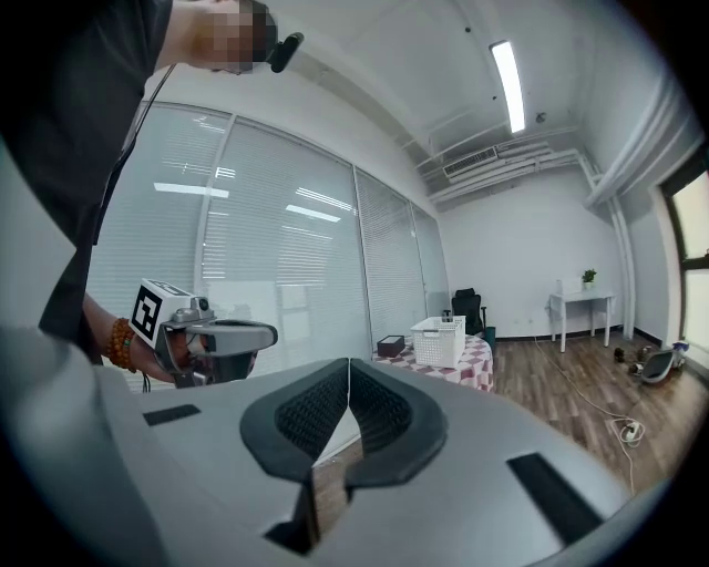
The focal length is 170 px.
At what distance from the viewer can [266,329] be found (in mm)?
180

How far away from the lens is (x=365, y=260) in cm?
136.1

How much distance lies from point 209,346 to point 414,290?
195.9cm

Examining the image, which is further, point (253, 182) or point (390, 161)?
point (390, 161)

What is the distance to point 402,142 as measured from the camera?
2.261m

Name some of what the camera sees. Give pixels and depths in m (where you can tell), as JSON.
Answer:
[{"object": "basket", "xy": [439, 340], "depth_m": 0.768}, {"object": "white desk", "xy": [584, 296]}]

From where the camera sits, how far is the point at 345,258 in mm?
1229

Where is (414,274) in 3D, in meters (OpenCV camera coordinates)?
(0.745, -0.054, 1.948)

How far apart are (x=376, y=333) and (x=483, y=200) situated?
315.6cm

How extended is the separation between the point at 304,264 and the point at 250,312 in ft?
1.359

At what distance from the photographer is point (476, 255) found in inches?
103.28

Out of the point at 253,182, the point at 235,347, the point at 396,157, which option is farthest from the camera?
the point at 396,157

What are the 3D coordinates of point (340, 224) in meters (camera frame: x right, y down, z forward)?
(-0.095, -0.417, 1.244)

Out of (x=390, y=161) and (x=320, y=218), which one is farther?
(x=390, y=161)

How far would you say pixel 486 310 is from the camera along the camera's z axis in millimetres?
2491

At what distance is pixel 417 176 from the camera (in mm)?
2656

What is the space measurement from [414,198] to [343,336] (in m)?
2.265

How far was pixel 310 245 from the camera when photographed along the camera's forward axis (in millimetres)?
1045
